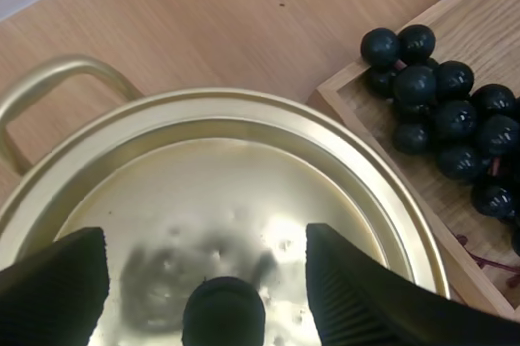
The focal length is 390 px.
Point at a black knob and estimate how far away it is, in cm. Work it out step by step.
Position in the image: (222, 325)
Endpoints: (182, 324), (264, 329)
Apparent size = √((264 − 182)² + (329 − 324)²) = 82 px
Physical size ≈ 2.4 cm
Distance from the camera = focal length × physical size / apparent size = 390 × 2.4 / 82 = 11.4 cm
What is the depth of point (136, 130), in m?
0.146
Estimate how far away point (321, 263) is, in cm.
10.9
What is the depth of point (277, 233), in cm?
14.5
